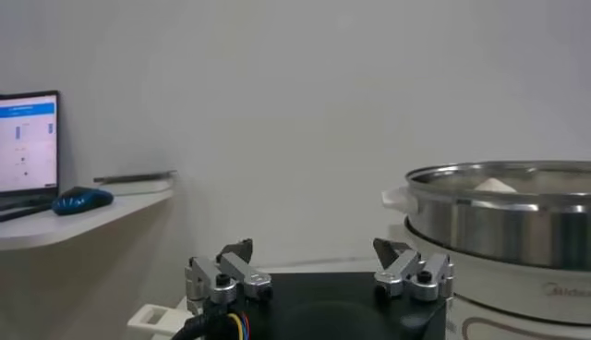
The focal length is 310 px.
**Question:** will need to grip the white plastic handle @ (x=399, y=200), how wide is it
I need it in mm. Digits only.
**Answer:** 42

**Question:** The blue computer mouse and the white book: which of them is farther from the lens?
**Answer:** white book

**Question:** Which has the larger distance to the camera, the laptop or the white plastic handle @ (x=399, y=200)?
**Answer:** laptop

